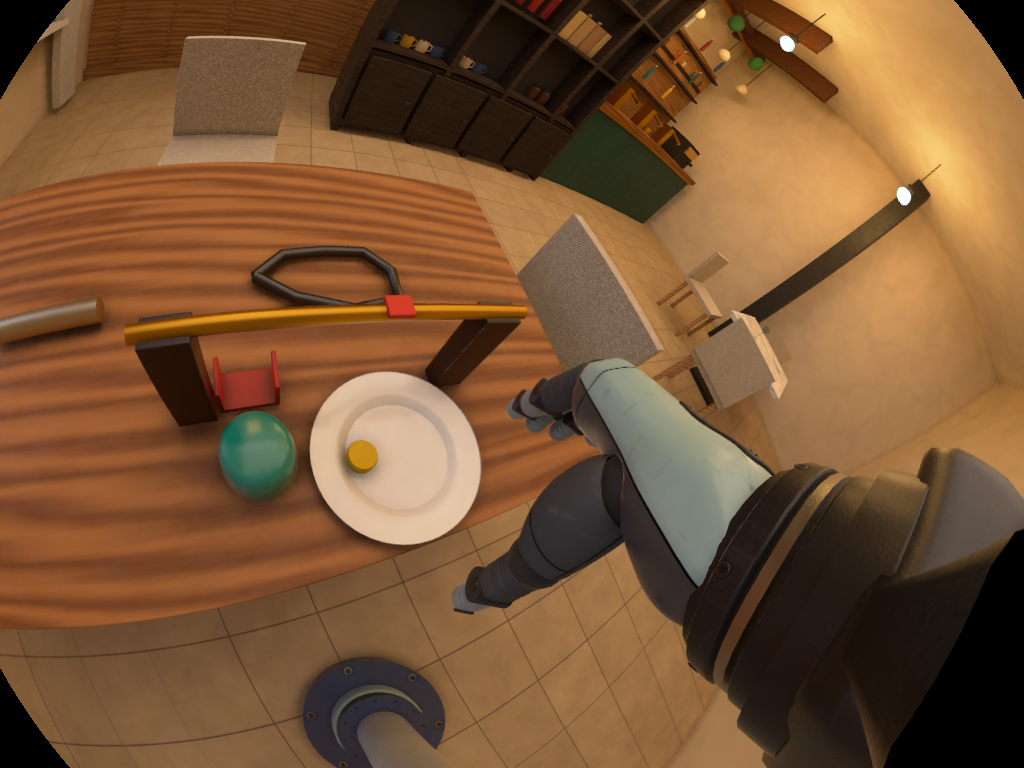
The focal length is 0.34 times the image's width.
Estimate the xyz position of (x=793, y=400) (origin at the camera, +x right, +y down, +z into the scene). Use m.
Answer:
(4.055, 0.238, 3.955)

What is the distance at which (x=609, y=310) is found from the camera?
921 mm

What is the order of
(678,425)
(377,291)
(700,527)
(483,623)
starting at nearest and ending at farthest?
(700,527)
(678,425)
(377,291)
(483,623)

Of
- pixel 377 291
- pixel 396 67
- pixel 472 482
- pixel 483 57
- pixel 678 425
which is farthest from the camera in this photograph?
pixel 483 57

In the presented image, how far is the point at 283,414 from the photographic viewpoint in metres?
0.413

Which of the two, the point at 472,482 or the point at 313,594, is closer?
the point at 472,482

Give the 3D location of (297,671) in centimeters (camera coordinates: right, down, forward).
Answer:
(-66.1, 88.6, 68.5)

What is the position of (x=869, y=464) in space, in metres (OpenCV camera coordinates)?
(4.966, 1.118, 3.002)

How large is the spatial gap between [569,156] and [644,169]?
50.46 inches

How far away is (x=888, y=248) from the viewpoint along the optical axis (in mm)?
2495

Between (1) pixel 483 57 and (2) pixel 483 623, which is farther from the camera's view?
(1) pixel 483 57

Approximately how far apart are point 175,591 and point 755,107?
6.984m

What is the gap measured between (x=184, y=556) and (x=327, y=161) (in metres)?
2.358

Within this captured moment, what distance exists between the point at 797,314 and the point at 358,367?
17.868 ft

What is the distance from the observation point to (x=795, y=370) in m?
3.895

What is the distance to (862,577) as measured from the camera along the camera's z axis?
27 mm

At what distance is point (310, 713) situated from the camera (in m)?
0.595

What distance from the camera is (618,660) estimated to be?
4.310ft

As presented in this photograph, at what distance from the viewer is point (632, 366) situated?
0.129m

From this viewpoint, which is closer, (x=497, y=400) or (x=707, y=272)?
(x=497, y=400)

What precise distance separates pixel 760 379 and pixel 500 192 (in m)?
2.508

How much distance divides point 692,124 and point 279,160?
602.8 cm

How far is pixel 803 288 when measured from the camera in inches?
126.94
